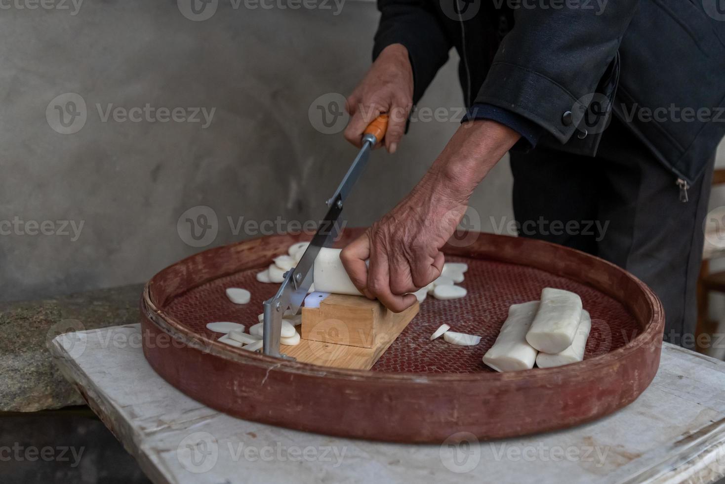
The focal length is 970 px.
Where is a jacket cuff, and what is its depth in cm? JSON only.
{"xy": [529, 97], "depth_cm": 113.4}
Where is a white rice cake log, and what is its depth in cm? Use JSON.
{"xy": [514, 341], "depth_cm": 112.8}
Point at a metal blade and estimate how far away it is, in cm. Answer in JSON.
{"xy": [306, 263], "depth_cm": 117.8}
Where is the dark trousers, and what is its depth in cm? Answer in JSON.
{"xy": [620, 217], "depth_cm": 151.2}
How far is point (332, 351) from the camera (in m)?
1.142
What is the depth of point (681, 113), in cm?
135.9
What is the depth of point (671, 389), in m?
1.115
